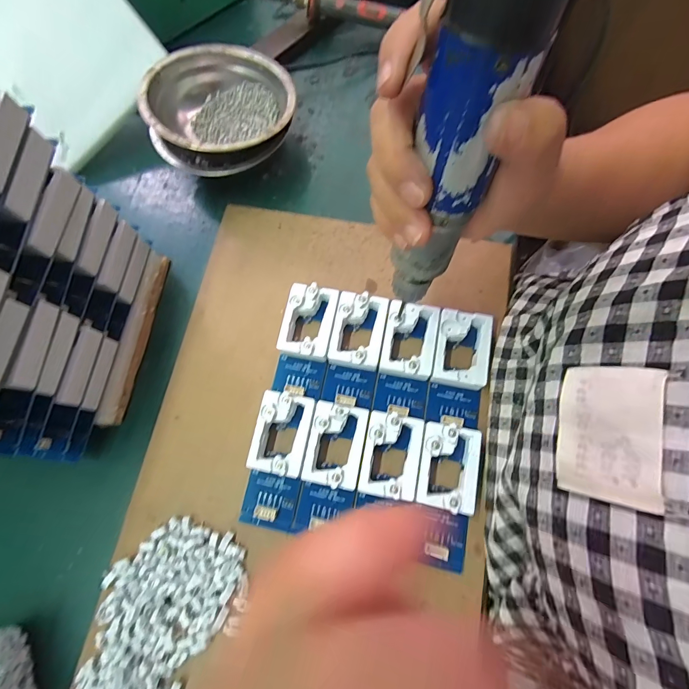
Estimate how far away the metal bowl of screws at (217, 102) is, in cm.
35.5
